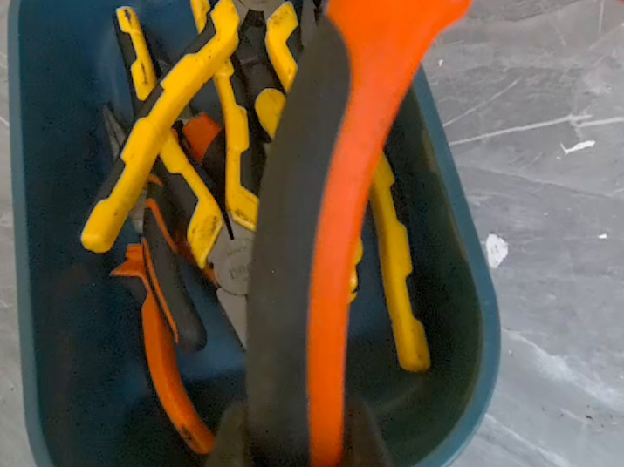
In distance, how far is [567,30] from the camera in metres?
0.269

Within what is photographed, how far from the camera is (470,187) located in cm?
26.7

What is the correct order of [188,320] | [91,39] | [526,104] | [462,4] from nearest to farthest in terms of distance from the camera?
[462,4] → [188,320] → [526,104] → [91,39]

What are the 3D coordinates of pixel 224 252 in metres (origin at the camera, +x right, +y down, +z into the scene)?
(-0.035, 0.005, 0.239)

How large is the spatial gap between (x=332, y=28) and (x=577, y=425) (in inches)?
8.96

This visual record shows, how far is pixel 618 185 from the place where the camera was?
25.8cm

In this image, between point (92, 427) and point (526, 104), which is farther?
point (526, 104)

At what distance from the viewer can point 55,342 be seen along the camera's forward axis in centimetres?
23.1

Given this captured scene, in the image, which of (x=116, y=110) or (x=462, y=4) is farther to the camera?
(x=116, y=110)

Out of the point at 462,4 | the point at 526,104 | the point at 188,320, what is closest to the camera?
the point at 462,4

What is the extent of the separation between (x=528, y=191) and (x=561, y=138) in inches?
1.09

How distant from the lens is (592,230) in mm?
257

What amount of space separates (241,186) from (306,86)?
18.0 centimetres

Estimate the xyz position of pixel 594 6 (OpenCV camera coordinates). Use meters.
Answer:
(0.134, -0.102, 0.269)

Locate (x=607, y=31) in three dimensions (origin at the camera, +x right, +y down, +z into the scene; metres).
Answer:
(0.137, -0.089, 0.266)

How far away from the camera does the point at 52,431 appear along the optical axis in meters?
0.218

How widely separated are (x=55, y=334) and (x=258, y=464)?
0.586 ft

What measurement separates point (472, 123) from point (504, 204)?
0.037 metres

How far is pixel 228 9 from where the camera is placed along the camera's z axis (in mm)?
248

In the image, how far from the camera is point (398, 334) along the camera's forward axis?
0.240 metres

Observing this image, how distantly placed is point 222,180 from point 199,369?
78 millimetres

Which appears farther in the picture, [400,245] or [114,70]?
[114,70]

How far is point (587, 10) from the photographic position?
269 mm
